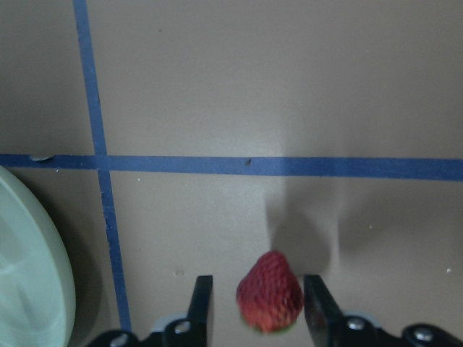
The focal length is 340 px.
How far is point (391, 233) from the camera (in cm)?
16.5
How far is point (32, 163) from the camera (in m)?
0.240
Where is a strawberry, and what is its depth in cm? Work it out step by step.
Pixel: (269, 293)
Opposite edges: (254, 266), (284, 328)
Apparent span = √((284 − 254)² + (328 − 266)²) = 69 px
True span ≈ 3.3 cm
Distance = focal length × true span / apparent span = 340 × 3.3 / 69 = 16.3 cm
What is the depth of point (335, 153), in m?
0.166
